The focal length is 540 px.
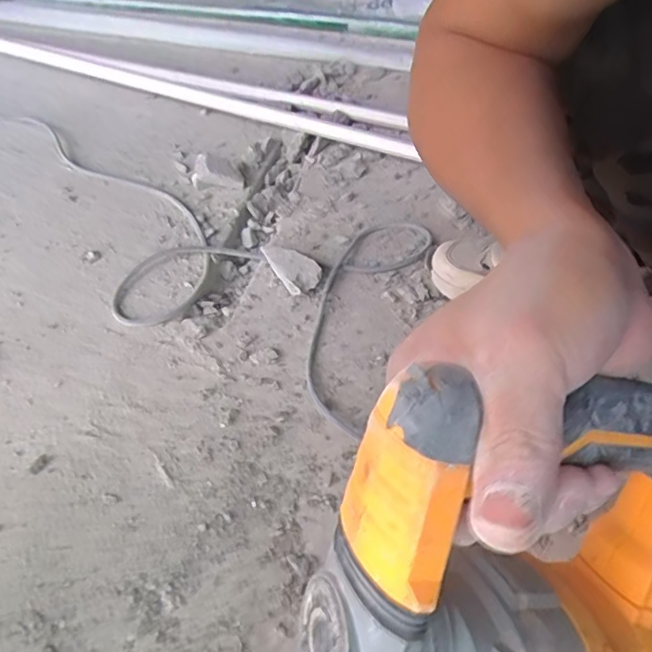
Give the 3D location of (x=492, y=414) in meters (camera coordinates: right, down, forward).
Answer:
(0.054, 0.029, 0.174)

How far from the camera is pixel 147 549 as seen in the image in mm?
462

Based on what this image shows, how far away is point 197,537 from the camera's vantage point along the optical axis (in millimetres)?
471

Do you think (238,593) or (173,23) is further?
(173,23)

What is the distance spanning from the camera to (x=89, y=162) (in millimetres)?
832

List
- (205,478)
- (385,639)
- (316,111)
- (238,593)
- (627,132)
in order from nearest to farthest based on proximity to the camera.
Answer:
(385,639) < (627,132) < (238,593) < (205,478) < (316,111)

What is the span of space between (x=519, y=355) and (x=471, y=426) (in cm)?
2.8

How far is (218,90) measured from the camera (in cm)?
96.9

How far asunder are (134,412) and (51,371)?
0.110 m

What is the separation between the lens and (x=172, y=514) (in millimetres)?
481

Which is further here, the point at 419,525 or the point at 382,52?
the point at 382,52

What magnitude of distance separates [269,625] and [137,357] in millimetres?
305

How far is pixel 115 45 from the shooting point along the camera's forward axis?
114.6 cm

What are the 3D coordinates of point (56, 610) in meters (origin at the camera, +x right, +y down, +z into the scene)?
(-0.215, 0.227, 0.430)

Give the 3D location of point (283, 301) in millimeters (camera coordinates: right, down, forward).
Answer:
(-51, -30, 653)

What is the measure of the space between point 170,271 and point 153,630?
40.3 cm

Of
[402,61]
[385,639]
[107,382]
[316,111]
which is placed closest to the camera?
[385,639]

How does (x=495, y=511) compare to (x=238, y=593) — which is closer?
(x=495, y=511)

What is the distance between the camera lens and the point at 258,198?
0.792 metres

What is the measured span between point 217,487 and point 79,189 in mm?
511

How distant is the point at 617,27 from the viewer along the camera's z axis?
13.39 inches

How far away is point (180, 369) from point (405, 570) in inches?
17.53

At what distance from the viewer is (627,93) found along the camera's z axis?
36.7 cm
